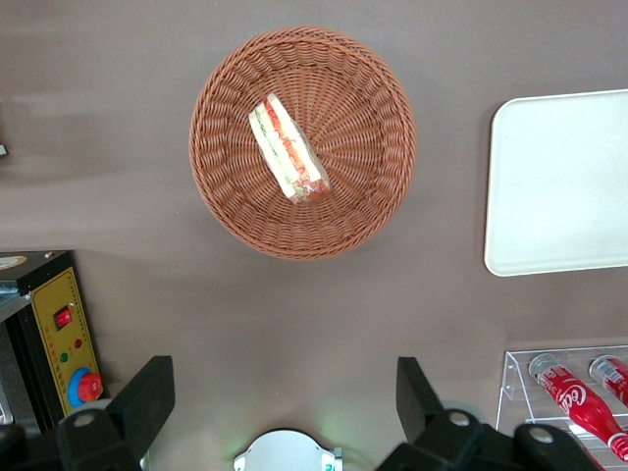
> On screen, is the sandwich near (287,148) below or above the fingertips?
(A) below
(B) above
(B) above
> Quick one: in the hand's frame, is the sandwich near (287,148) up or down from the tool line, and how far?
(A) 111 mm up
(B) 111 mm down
(A) 111 mm up
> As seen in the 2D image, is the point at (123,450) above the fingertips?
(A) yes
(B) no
(B) no
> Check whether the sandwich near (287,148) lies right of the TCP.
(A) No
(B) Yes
(A) No
